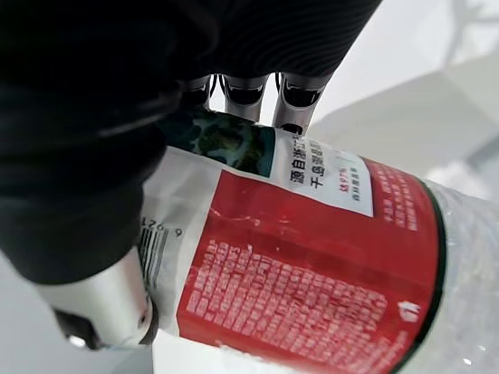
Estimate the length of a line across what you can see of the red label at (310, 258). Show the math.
Actual span ≈ 7.3 cm
Endpoints: (204, 230), (438, 292)
Span in the image = √((438 - 204)² + (292 - 230)²) = 242 px
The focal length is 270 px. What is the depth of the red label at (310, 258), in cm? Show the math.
Depth = focal length × actual span / span in the image = 270 × 7.3 / 242 = 8.1 cm
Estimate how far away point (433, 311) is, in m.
0.08
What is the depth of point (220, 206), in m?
0.09
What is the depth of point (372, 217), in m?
0.09
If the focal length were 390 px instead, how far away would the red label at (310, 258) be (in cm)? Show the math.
Depth = focal length × actual span / span in the image = 390 × 7.3 / 242 = 11.8 cm
